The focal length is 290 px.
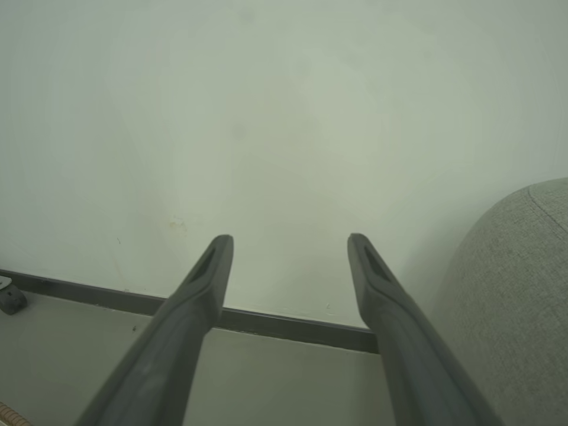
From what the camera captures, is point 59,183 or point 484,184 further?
point 59,183

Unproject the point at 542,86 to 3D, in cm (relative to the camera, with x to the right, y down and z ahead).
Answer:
(23.8, -11.7, 25.4)

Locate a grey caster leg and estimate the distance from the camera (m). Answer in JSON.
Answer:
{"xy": [6, 299], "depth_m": 0.593}

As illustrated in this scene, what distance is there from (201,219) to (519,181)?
40.4cm

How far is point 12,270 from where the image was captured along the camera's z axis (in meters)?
0.663

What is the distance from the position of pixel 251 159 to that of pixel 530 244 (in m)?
0.299

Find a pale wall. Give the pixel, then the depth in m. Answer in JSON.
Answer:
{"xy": [278, 118], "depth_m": 0.347}

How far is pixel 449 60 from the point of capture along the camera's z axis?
0.272m

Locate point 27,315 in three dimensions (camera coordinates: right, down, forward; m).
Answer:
(-0.527, 0.211, 0.597)

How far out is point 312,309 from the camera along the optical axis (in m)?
0.458

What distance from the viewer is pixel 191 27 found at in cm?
33.6

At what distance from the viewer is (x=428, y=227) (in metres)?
0.345

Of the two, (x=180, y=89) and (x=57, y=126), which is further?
(x=57, y=126)

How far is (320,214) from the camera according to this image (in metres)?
0.382

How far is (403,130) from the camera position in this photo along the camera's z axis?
0.310 m

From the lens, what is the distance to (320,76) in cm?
31.5

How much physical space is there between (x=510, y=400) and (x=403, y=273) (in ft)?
0.806

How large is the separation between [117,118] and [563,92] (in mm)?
509

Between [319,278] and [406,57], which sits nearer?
[406,57]
